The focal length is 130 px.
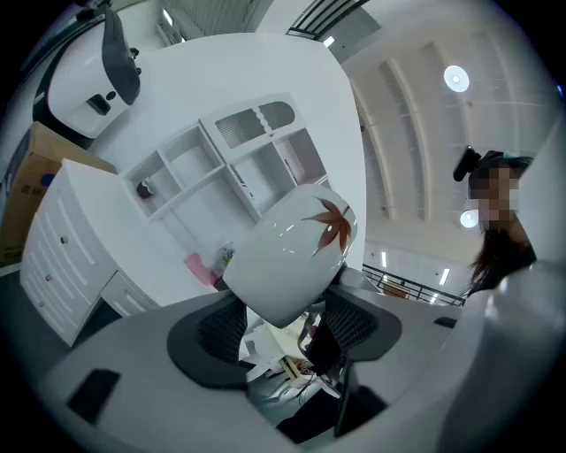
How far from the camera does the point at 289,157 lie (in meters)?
1.107

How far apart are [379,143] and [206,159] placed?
5041 mm

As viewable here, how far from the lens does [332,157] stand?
1344mm

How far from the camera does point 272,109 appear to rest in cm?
71.3

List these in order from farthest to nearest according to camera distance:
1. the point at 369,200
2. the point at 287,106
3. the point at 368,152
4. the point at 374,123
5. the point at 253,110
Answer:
the point at 369,200, the point at 368,152, the point at 374,123, the point at 287,106, the point at 253,110

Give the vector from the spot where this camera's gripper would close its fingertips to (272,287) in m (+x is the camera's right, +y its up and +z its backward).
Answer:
(-0.014, 0.017, 0.038)

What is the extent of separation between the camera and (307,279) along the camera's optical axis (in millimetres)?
75

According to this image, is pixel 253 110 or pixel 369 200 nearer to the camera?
pixel 253 110

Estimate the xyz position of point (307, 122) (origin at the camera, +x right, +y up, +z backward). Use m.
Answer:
(0.235, 1.027, -1.137)

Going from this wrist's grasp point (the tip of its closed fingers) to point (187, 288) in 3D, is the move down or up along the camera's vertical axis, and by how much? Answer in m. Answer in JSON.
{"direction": "down", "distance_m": 0.412}

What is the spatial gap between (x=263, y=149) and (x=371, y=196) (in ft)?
17.000

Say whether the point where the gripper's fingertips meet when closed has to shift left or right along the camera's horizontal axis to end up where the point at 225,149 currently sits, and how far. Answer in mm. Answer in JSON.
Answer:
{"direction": "left", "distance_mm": 323}

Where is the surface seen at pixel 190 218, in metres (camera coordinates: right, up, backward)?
(-0.636, 0.047, -0.805)

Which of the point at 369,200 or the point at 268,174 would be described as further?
the point at 369,200

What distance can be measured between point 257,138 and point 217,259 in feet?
2.864

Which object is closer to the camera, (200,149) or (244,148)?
(244,148)

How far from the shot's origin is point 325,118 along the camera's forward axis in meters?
1.247

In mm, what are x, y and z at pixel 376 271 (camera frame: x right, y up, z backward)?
(3208, -1607, -3968)

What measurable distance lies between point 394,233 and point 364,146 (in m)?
3.499

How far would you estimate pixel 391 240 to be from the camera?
15.230 feet

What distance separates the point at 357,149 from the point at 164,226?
7.487 ft

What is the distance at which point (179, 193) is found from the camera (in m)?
0.567

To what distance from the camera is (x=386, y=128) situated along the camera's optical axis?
2.989 meters

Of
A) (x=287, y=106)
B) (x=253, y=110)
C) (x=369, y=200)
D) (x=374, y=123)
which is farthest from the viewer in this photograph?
(x=369, y=200)

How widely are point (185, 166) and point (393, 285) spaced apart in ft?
16.546

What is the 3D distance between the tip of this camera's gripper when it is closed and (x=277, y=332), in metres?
1.349

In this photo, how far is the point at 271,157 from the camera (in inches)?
34.70
